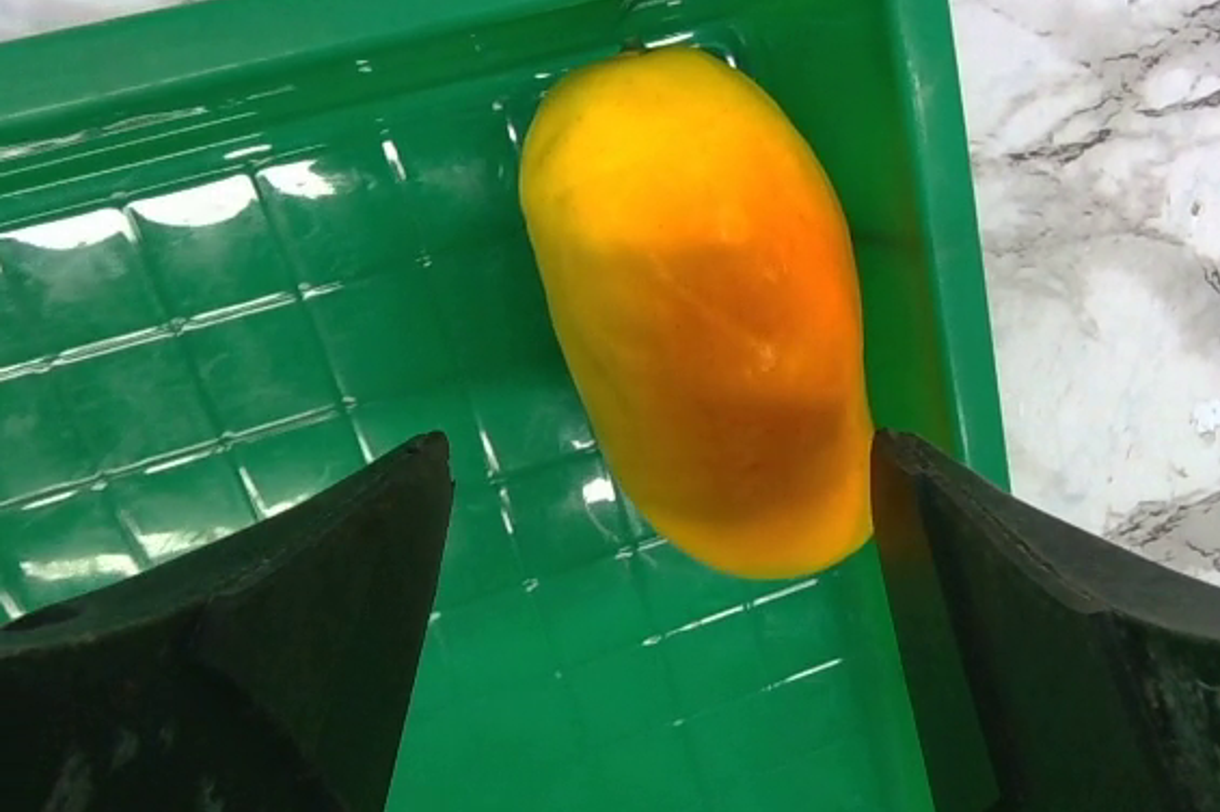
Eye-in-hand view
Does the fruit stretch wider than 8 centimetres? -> No.
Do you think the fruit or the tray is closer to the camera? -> Going with the tray.
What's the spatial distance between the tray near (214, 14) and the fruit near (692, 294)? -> Somewhere around 8.0 centimetres.
